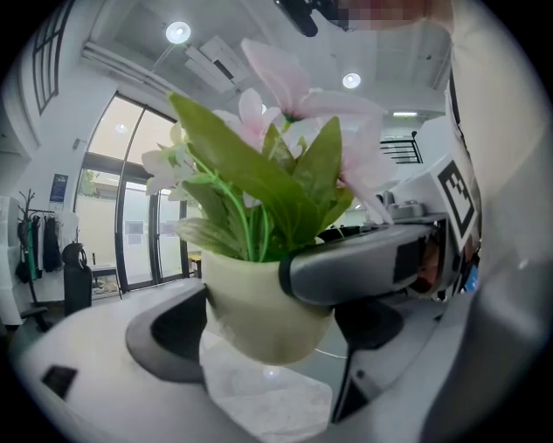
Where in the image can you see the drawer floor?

not in frame

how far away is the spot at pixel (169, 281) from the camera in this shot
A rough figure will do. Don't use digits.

two hundred forty-four centimetres

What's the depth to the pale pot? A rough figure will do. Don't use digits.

seven centimetres

